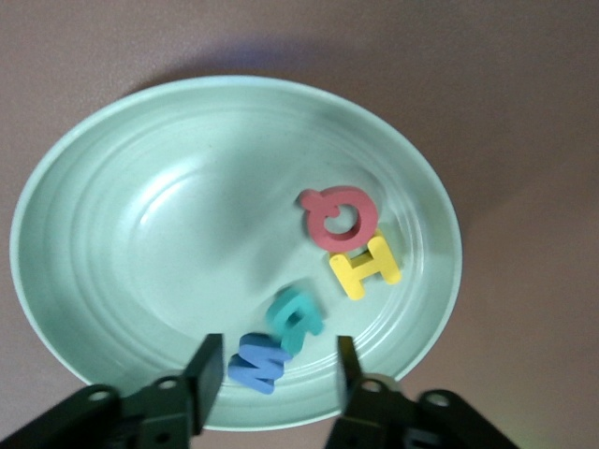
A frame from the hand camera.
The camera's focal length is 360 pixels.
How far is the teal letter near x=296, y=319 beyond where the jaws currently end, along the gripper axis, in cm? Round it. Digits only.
3

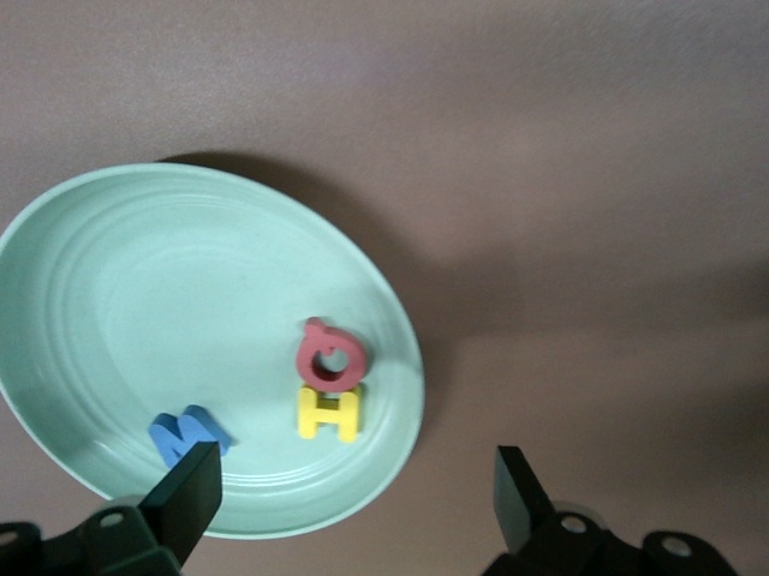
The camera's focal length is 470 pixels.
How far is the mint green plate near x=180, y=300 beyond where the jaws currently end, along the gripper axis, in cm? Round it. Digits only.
6

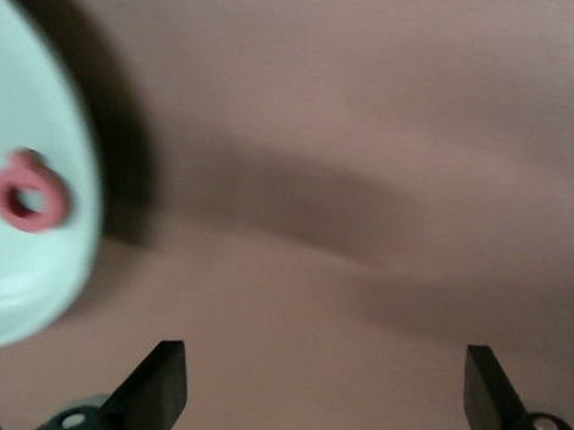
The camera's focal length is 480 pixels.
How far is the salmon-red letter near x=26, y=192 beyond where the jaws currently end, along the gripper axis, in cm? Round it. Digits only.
5

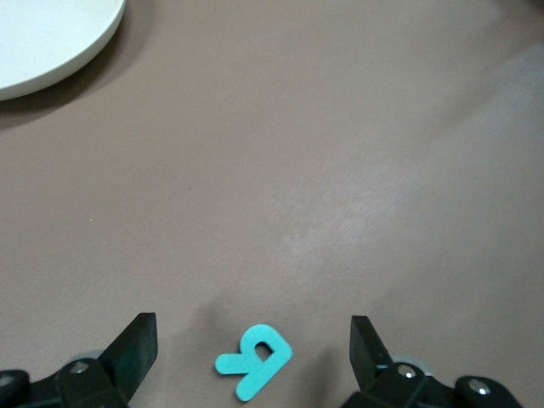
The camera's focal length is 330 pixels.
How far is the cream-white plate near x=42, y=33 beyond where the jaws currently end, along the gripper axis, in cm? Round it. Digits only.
10

